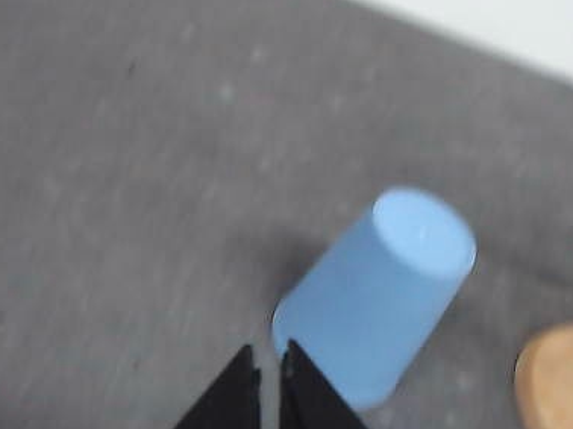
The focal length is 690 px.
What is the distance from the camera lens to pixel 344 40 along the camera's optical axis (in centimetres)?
69.8

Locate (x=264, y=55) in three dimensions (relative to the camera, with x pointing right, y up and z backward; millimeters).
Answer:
(-20, 145, -623)

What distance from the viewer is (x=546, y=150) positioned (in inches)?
27.12

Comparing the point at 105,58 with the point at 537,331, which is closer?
the point at 537,331

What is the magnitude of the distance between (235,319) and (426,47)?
0.462m

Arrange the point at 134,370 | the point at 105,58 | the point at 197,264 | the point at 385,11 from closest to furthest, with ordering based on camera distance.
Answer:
the point at 134,370 → the point at 197,264 → the point at 105,58 → the point at 385,11

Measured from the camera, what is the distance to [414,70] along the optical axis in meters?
0.707

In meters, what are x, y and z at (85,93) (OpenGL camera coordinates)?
(-0.146, 0.089, -0.498)

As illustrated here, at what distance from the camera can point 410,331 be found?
0.361m

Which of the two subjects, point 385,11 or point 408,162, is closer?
point 408,162

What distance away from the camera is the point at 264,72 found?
1.977 feet

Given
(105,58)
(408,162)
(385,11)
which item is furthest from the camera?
(385,11)

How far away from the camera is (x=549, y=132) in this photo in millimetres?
718

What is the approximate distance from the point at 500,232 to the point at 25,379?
1.269 feet

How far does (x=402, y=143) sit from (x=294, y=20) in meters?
0.181

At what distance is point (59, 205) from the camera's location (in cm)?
42.0

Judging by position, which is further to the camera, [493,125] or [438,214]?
[493,125]

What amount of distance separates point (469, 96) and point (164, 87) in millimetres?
333

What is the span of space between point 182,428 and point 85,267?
31.7 centimetres

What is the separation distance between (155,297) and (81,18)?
27.7cm

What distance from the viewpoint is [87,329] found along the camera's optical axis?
370mm

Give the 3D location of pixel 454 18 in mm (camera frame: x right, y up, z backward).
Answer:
(191, 223, -787)

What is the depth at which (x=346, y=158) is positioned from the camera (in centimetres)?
56.0
